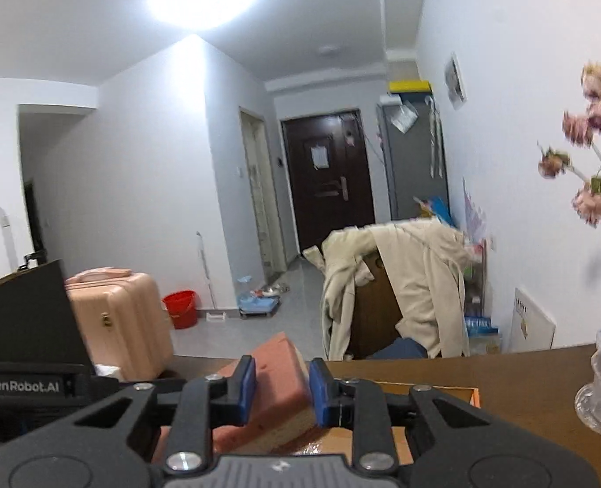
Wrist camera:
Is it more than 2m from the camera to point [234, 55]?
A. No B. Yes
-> B
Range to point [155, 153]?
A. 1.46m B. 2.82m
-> B
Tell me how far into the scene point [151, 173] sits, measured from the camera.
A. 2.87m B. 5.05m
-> A
